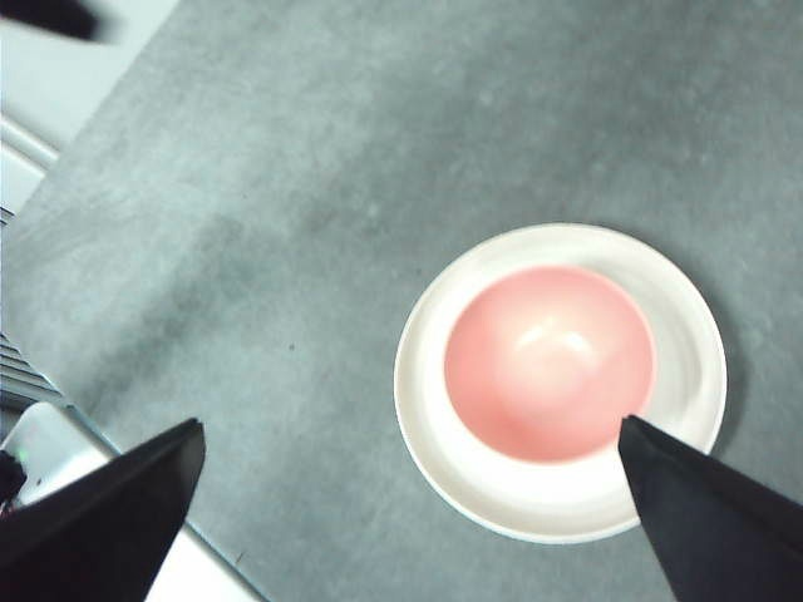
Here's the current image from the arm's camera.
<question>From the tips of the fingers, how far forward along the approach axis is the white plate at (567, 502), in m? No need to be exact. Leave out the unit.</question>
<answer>0.16</answer>
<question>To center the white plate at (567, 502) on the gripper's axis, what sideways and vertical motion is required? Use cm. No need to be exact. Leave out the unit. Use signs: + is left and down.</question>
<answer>-9, 16</answer>
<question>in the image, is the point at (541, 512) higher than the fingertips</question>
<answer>no</answer>
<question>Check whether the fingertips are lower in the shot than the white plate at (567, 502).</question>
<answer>no</answer>
